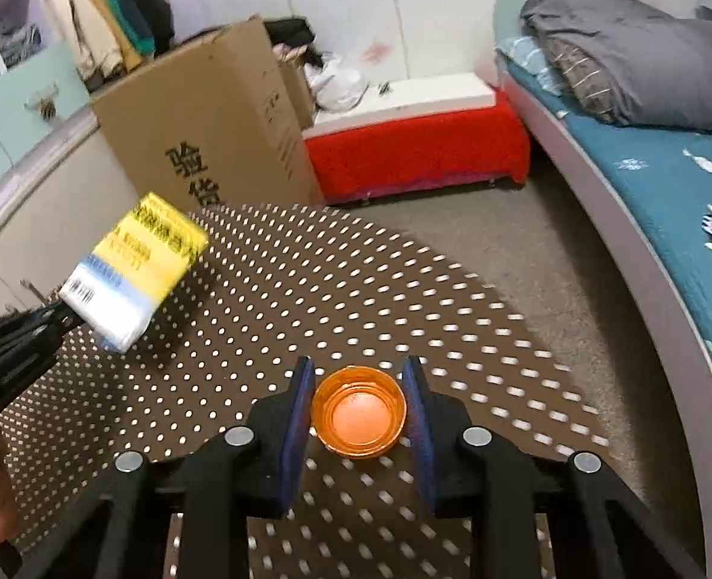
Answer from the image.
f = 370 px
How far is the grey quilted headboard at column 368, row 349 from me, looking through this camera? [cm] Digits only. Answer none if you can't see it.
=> none
Need depth of the spot at column 249, row 494 from the camera. [cm] Digits only.
=> 6.5
How far into the scene is the table at column 297, row 295, counting from the camera? [cm] Digits only. Answer none if you can't see it.
=> 22.3
